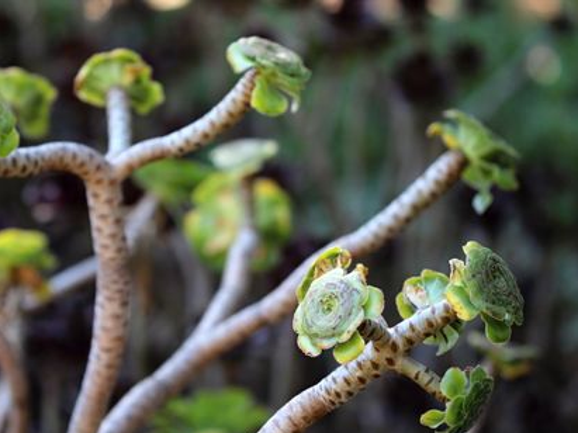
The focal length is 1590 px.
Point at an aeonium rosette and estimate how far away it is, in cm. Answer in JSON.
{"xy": [335, 307], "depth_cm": 88.4}
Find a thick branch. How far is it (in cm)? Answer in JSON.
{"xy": [260, 315], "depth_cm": 114.5}
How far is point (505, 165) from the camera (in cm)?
115.3
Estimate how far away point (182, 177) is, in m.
1.539
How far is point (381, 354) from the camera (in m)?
0.906
